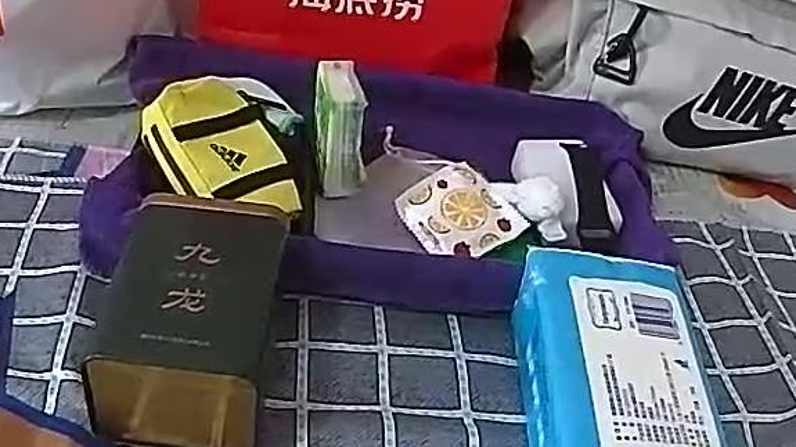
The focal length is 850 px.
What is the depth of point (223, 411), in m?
0.38
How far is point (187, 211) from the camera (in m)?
0.43
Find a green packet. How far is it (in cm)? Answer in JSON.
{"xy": [338, 126], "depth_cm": 51.1}
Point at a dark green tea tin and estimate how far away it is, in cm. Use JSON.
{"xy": [187, 331], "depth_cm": 37.3}
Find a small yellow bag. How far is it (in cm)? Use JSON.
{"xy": [222, 155], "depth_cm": 49.8}
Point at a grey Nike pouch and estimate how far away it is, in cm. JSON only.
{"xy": [726, 54], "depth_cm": 58.9}
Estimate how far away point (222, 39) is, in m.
0.61
